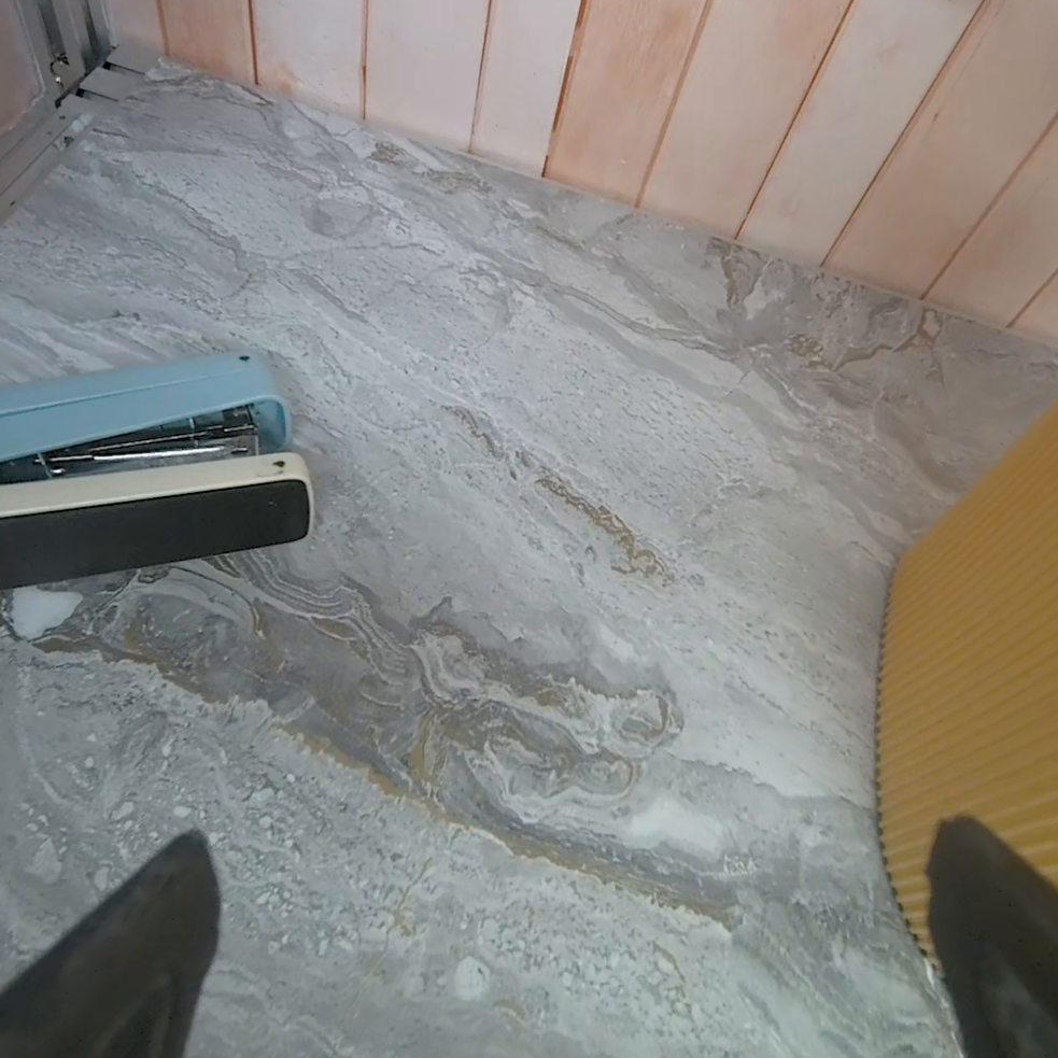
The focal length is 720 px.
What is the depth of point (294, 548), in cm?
27.6
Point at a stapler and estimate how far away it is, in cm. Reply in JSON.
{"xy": [110, 470], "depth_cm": 23.7}
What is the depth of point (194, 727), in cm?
23.5
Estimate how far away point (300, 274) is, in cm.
35.3
